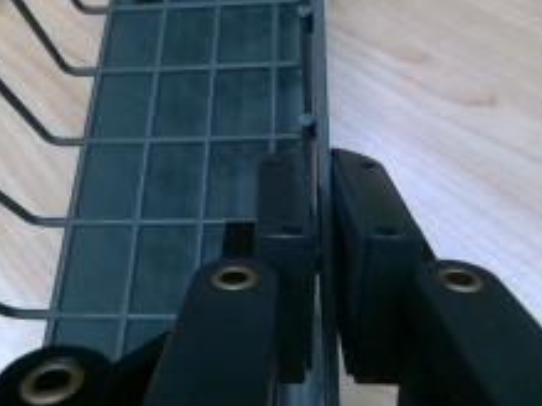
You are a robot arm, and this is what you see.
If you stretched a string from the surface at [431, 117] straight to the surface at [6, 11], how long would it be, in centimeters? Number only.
20.6
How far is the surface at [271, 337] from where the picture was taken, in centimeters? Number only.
6.2
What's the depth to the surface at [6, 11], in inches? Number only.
10.1
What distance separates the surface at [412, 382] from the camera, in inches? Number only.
3.0
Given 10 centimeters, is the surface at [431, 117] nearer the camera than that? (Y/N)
N
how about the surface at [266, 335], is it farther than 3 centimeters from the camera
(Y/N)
Y
